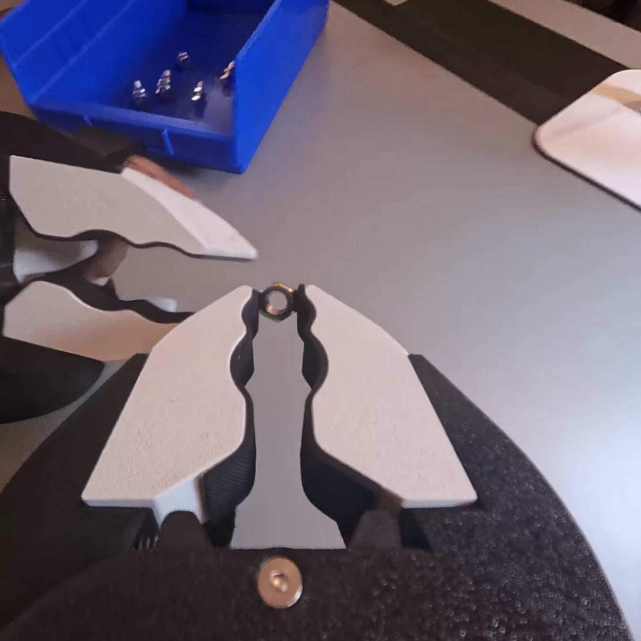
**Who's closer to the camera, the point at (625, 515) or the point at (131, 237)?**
The point at (131, 237).

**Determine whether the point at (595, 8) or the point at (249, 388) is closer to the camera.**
The point at (249, 388).

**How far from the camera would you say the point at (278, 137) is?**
About 0.364 m.

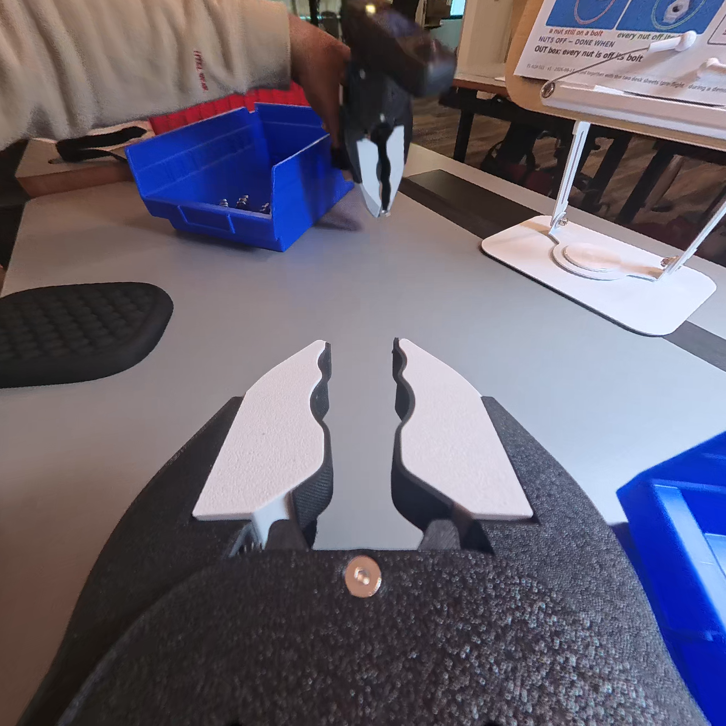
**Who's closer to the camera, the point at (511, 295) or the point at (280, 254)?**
The point at (511, 295).

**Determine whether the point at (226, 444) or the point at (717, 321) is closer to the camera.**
The point at (226, 444).

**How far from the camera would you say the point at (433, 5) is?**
About 4.593 m.

